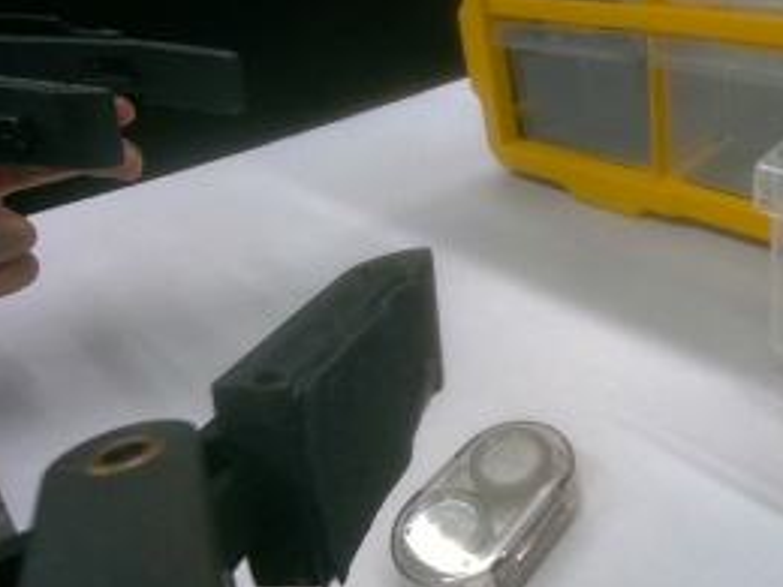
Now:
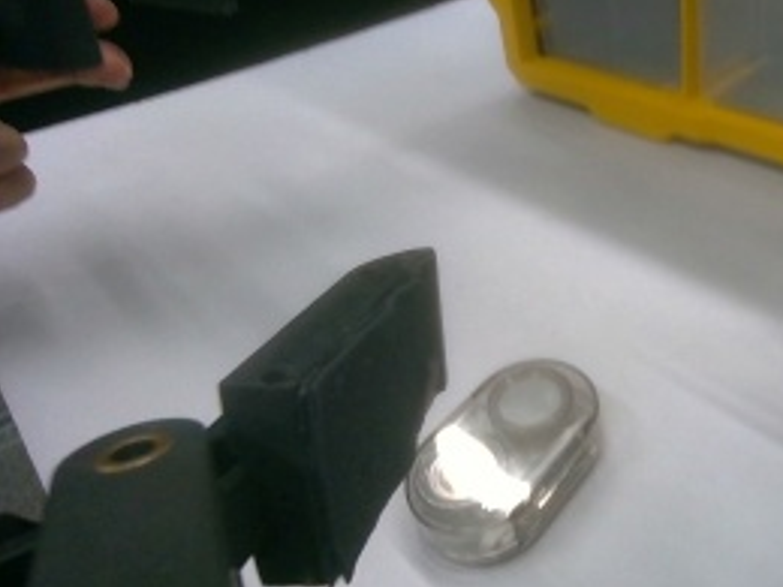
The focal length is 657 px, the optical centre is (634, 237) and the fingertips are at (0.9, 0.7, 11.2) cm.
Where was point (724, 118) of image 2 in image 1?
[692, 195]
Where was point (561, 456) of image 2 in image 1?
[539, 510]
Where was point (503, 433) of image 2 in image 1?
[484, 491]
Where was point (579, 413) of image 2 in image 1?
[556, 471]
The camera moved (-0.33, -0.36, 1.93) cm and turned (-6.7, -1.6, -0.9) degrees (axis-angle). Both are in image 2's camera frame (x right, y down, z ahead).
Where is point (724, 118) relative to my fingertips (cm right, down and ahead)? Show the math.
Same point in image 1: (692, 195)
Lens distortion: small
With the camera's turn undone = (692, 195) rotated by (6.7, 1.6, 0.9) degrees = (713, 118)
Disparity in x = 713 - 724 = -11 px
Pixels from centre = 713 - 634 = 79 px
Depth = (focal length · move right - pixels from centre · move ahead) / disparity = (657 · (-0.33) - 79 · 1.93) / (-11) = (-216.81 - 152.47) / (-11) = -369.28 / (-11) = 33.6 cm
Right of the camera = (x - centre x) · depth / focal length = (724 - 634) · 33.6 / 657 = 4.6 cm
Down from the camera = (y - centre y) · depth / focal length = (118 - 237) · 33.6 / 657 = -6.1 cm
From the fingertips = (right, down, depth) - fingertips = (4.6, -6.1, 33.6) - (0.9, 0.7, 11.2) = (3.7, -6.8, 22.4) cm
Between the fingers? no
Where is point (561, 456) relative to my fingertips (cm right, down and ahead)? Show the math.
Same point in image 1: (539, 510)
Lens distortion: small
With the camera's turn undone = (539, 510) rotated by (6.7, 1.6, 0.9) degrees = (558, 422)
Disparity in y = 422 - 456 = -34 px
Pixels from centre = 422 - 237 = 185 px
Depth = (focal length · move down - pixels from centre · move ahead) / disparity = (657 · (-0.36) - 185 · 1.93) / (-34) = (-236.52 - 357.05) / (-34) = -593.57 / (-34) = 17.5 cm
Right of the camera = (x - centre x) · depth / focal length = (561 - 634) · 17.5 / 657 = -1.9 cm
Down from the camera = (y - centre y) · depth / focal length = (456 - 237) · 17.5 / 657 = 5.8 cm
From the fingertips = (right, down, depth) - fingertips = (-1.9, 5.8, 17.5) - (0.9, 0.7, 11.2) = (-2.8, 5.1, 6.3) cm
Between the fingers? no
